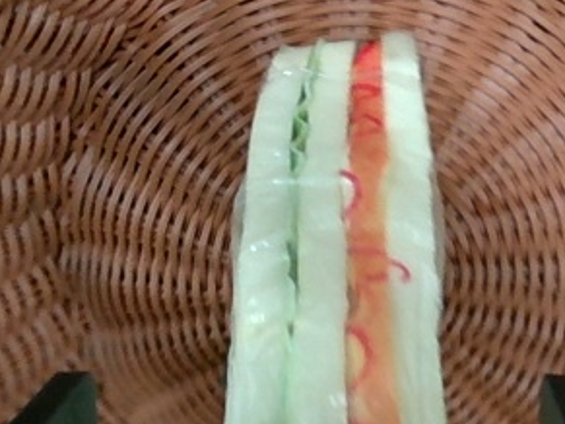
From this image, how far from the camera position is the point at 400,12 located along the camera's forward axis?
242mm

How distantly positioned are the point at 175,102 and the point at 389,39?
0.08m

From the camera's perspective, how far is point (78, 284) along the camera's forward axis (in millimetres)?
284

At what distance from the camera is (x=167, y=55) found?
0.26m

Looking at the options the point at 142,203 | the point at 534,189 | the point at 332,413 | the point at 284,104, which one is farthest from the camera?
the point at 142,203

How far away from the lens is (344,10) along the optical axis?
0.801 feet

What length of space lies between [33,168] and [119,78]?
0.136ft

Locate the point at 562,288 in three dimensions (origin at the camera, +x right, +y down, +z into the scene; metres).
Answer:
(0.096, 0.027, 0.253)

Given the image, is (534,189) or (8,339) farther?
(8,339)

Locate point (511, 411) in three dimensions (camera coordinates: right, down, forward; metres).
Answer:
(0.082, 0.071, 0.267)

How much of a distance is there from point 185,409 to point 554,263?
14.2cm

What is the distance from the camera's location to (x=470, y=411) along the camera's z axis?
0.885ft

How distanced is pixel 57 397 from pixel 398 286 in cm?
7.8

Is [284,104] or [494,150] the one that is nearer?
[284,104]

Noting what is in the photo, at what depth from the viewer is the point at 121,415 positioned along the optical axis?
29.0cm

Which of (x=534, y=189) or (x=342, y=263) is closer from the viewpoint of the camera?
(x=342, y=263)

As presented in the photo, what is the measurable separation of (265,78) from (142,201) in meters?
0.06

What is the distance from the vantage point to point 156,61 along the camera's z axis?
25.9 cm

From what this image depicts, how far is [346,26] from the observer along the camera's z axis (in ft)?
0.80

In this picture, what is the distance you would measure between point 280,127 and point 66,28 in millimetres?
78

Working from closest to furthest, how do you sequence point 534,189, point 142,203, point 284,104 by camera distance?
point 284,104
point 534,189
point 142,203

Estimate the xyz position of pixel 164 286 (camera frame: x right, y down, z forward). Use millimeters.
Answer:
(-40, 25, 274)

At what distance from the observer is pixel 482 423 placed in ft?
0.89
